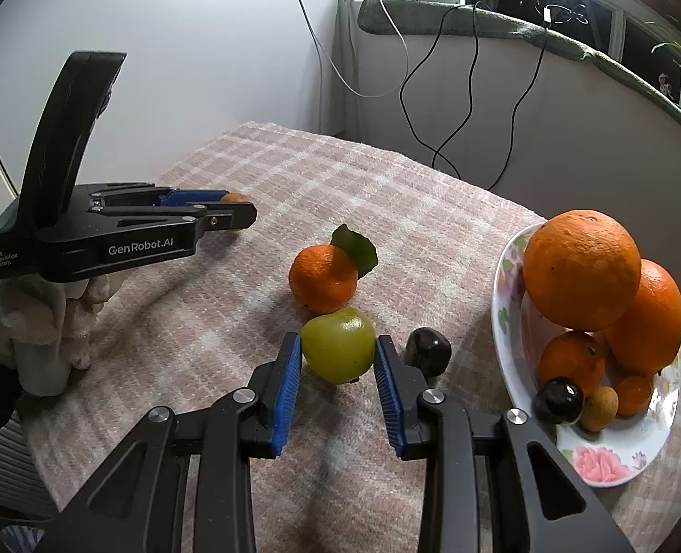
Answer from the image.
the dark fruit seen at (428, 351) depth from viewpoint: 0.125 m
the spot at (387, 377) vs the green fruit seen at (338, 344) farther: The green fruit seen at (338, 344)
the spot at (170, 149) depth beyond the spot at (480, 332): 0.157 m
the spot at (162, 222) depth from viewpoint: 0.112 m
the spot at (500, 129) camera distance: 0.392 m
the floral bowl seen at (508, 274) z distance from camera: 0.137 m
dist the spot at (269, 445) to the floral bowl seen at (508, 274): 0.141 m
